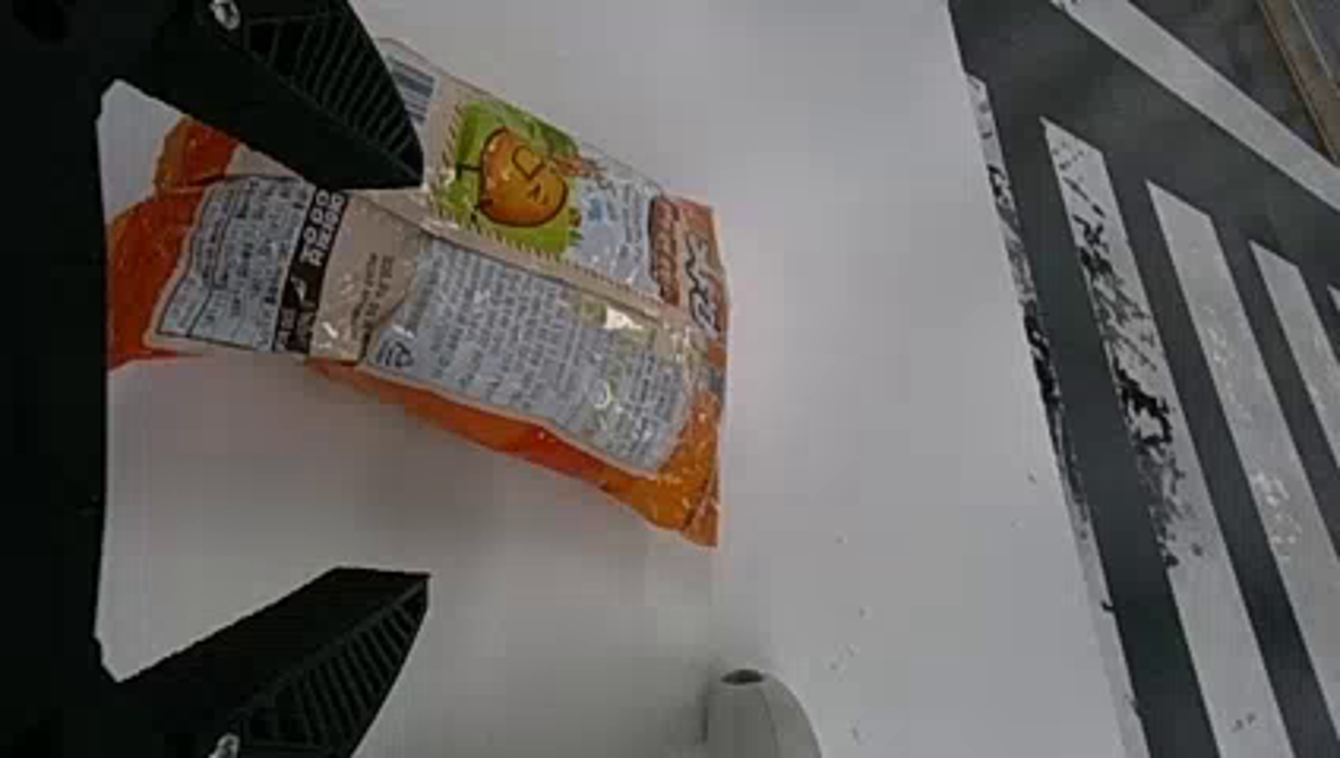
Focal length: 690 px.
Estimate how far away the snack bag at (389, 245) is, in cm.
24.3
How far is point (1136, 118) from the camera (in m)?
3.109
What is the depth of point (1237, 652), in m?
1.970
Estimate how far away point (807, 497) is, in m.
0.351
